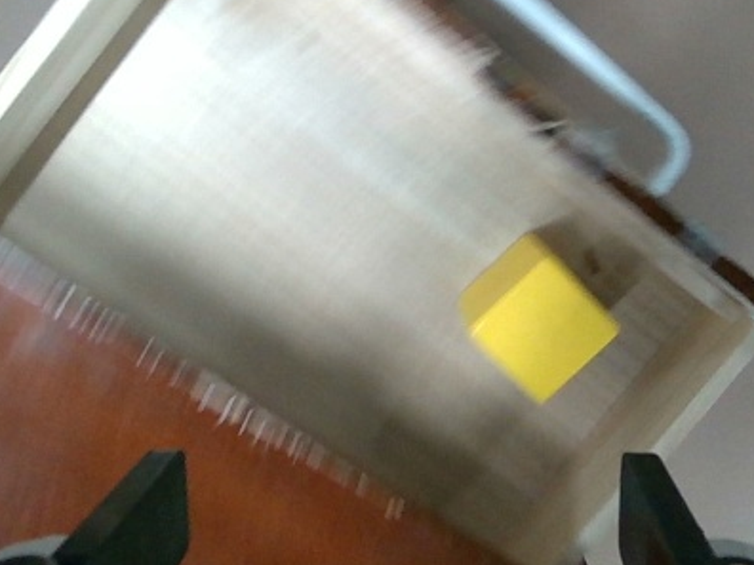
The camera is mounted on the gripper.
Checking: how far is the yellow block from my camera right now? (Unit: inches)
12.5
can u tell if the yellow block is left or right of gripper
right
